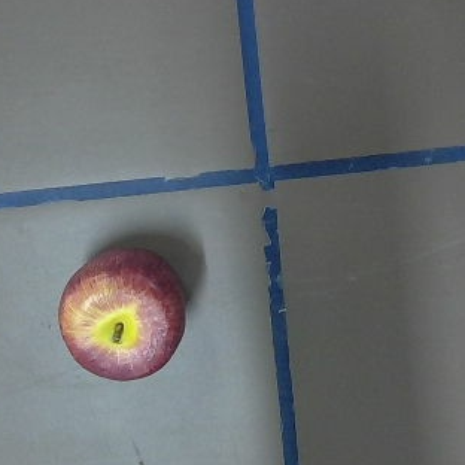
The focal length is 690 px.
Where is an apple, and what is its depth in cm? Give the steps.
Location: (122, 301)
Endpoints: (121, 249), (121, 379)
Apparent size = 379 - 249 = 130 px
Actual size: about 7.6 cm
Distance = focal length * actual size / apparent size = 690 * 7.6 / 130 = 40.3 cm
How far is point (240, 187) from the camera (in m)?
0.441
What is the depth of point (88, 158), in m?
0.438
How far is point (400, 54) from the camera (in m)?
0.425
